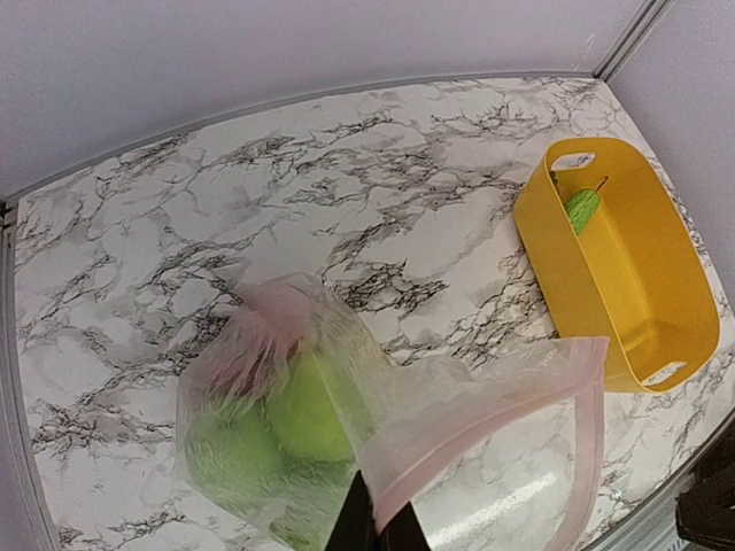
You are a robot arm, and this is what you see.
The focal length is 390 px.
Looking at this photo, what's the depth of the point at x=171, y=186?
442 mm
please estimate depth for the point at x=240, y=133
480 mm
How far does the point at x=180, y=52 lie from the point of view of this shot?
378 mm
What's the depth of the point at x=504, y=179 in this frame?
513 mm
